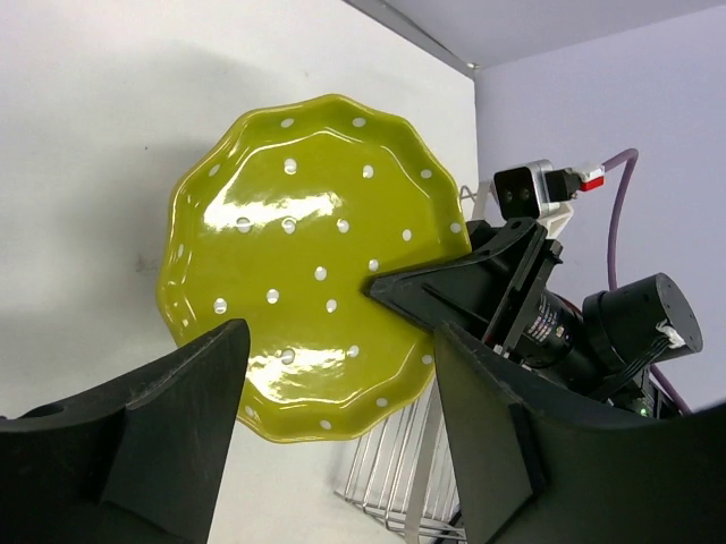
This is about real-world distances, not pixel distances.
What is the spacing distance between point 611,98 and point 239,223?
28.30 inches

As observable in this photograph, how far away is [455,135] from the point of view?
696 mm

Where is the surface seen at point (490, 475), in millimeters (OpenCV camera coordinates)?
(26, 39, 88)

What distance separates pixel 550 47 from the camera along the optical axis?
733mm

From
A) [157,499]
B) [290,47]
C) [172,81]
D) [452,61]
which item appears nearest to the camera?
[157,499]

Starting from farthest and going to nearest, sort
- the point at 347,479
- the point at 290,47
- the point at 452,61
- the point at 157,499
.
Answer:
the point at 452,61 > the point at 347,479 > the point at 290,47 > the point at 157,499

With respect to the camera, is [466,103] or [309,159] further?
[466,103]

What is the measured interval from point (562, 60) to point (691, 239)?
35.6 centimetres

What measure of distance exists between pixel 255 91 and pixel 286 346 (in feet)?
0.772

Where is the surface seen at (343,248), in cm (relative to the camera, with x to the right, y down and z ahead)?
(-0.9, -1.7, 25.8)

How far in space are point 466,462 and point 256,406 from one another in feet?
0.490

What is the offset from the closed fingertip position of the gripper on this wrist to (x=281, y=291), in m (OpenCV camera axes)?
(-0.036, -0.010, 0.092)

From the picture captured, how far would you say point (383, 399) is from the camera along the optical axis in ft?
0.905

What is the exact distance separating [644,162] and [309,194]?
667mm

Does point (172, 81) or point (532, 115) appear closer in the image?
point (172, 81)

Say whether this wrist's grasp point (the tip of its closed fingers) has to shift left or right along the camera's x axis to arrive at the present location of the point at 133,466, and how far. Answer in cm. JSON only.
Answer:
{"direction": "left", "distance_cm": 3.2}

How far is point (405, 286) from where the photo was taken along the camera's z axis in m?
0.268

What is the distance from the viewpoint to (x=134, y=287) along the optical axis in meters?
0.288

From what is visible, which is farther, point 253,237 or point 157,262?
point 157,262

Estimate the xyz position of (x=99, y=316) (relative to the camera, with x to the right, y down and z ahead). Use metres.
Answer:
(-0.160, 0.023, 0.271)

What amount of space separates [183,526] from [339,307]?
17.2 cm

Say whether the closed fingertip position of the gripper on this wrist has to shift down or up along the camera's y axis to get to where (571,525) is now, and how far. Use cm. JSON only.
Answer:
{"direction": "down", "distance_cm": 1.8}

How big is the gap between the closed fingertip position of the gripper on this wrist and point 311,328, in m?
0.106

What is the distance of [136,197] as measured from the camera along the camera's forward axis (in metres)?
0.288

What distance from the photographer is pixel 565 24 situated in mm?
650

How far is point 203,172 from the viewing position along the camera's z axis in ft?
0.666

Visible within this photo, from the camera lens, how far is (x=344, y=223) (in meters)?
0.257
